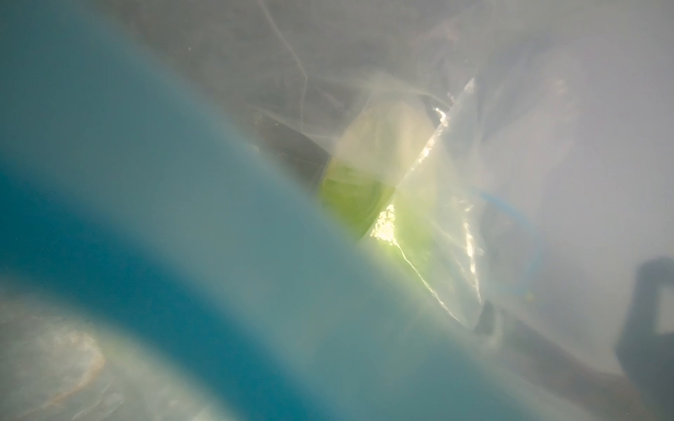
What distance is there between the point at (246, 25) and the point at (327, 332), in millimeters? 227 millimeters
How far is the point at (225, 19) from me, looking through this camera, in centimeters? 14.1 centimeters
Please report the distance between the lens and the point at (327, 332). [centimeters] 21.3 centimeters
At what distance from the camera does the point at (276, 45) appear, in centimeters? 16.0 centimeters
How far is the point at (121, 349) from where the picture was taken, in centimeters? 14.7 centimeters
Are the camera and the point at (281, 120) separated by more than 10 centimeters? Yep
